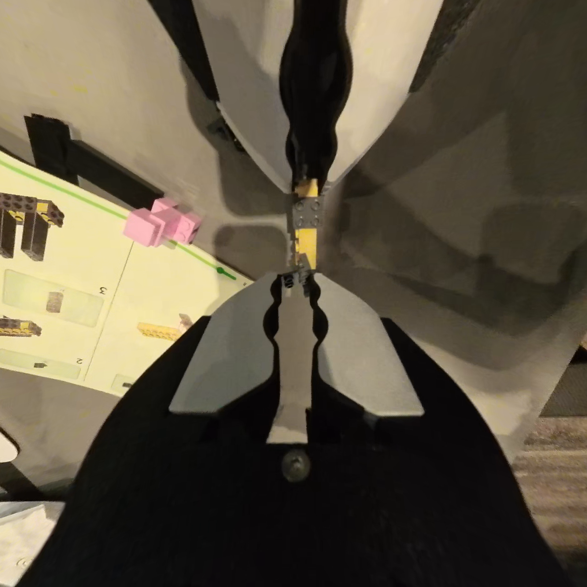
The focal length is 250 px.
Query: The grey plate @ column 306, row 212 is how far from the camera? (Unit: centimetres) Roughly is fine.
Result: 13 centimetres
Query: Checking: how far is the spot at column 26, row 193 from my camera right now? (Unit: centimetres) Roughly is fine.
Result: 14 centimetres
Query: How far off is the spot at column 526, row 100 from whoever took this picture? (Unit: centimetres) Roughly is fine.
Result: 12 centimetres
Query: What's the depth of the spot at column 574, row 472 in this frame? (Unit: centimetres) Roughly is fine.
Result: 140 centimetres
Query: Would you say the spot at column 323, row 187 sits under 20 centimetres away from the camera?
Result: yes
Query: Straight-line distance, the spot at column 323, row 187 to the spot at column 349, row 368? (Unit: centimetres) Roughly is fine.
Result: 9 centimetres
